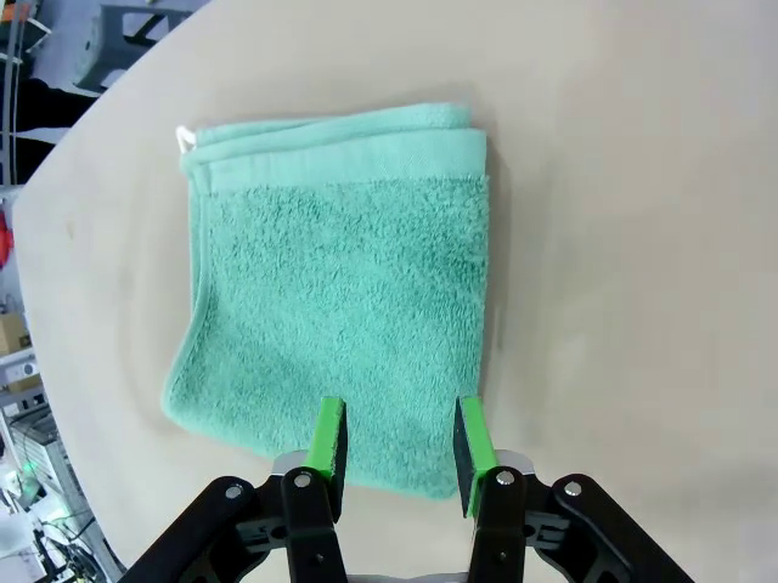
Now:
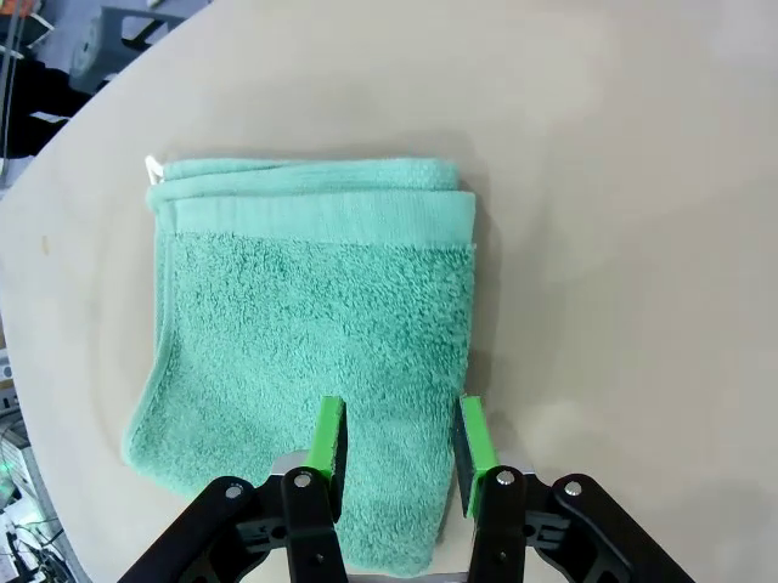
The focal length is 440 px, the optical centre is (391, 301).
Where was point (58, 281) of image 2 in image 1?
[86, 260]
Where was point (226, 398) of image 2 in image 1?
[264, 341]
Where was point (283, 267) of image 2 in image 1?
[317, 210]
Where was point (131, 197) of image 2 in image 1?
[160, 169]
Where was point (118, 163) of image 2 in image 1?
[145, 140]
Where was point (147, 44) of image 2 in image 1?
[148, 39]
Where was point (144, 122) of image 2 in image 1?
[169, 99]
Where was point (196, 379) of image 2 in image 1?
[234, 327]
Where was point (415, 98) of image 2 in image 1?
[426, 58]
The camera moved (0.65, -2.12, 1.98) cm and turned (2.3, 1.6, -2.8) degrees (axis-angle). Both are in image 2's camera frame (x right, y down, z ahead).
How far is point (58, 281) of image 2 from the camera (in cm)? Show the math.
In image 1: (86, 260)
Lens distortion: too large to triangulate
Estimated depth ≈ 32.9 cm
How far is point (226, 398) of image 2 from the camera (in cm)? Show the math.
In image 1: (264, 341)
Lens distortion: too large to triangulate
Estimated depth ≈ 19.0 cm
